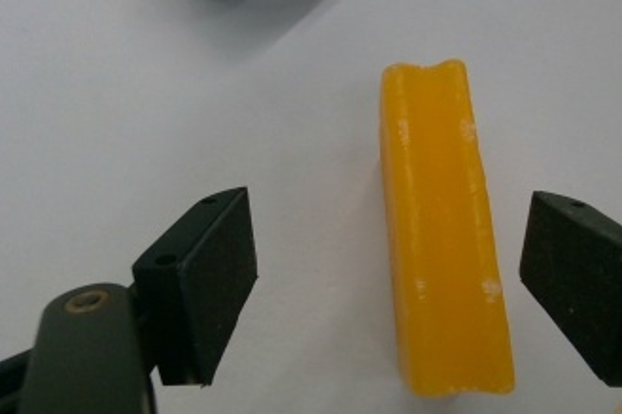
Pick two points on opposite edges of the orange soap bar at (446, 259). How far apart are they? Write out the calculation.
Actual span ≈ 10.2 cm
Edge pixels: (429, 69), (458, 391)
Apparent span = √((458 - 429)² + (391 - 69)²) = 323 px
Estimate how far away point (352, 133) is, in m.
0.209
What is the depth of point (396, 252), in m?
0.133
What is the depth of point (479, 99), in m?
0.214
